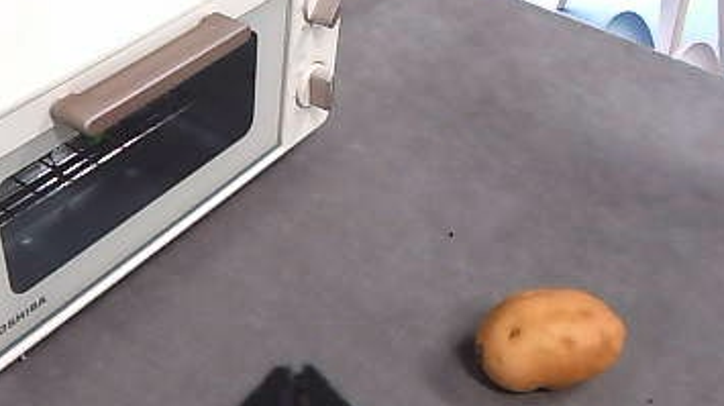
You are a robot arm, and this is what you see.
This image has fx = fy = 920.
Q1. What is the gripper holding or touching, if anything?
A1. The gripper doesn't appear to be holding or touching anything.

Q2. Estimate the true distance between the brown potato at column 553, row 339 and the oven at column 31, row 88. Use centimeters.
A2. 33.9

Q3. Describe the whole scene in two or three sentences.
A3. A white toaster oven with a brown handle sits at the left on a grey surface, and a potato lies at the lower right. The dark tips of a gripper show at the bottom edge. Some pale blue and white shapes are partly visible in the top right corner.

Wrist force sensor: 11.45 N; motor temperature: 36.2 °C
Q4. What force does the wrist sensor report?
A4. The wrist force sensor reports 11.45 N.

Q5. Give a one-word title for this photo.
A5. Countertop

